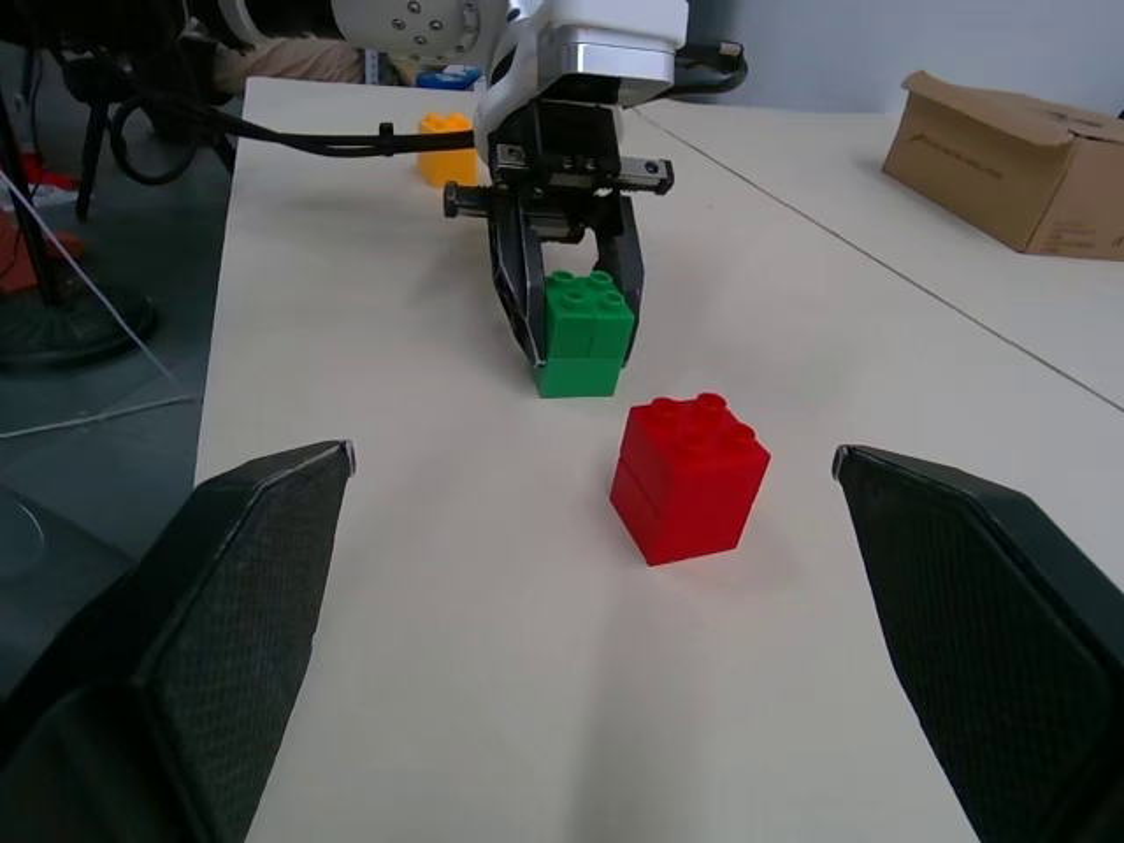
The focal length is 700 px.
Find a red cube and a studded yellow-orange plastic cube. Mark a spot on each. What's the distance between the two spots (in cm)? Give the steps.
Red cube: pixel (692, 464), depth ≈ 18.8 cm
Studded yellow-orange plastic cube: pixel (443, 167), depth ≈ 43.6 cm
Difference across the image ≈ 20.1 cm
Depth difference = 43.6 − 18.8 = 24.8 cm
Distance = √(difference across the image² + depth difference²) = √(20.1² + 24.8²) = 31.9 cm
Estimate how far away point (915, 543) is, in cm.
8.0
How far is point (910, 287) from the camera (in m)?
0.418
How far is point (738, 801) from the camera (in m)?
0.148
